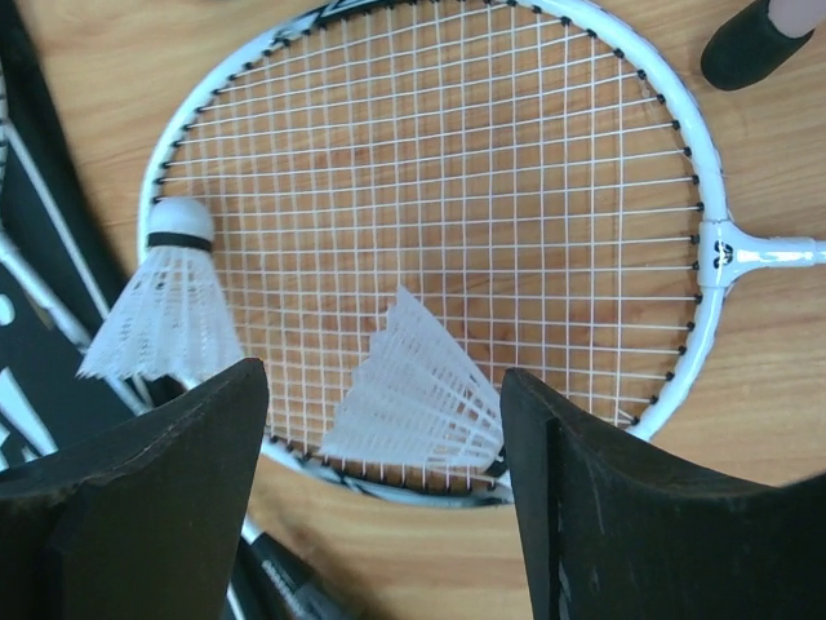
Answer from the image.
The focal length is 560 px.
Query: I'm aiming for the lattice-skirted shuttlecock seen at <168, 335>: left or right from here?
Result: Confirmed: left.
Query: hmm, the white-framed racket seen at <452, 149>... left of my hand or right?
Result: Right, that's it.
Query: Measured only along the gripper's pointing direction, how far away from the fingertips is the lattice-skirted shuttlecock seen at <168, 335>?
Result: Something like 4.5 centimeters.
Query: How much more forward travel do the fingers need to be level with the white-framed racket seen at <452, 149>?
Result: Around 9.4 centimeters to go.
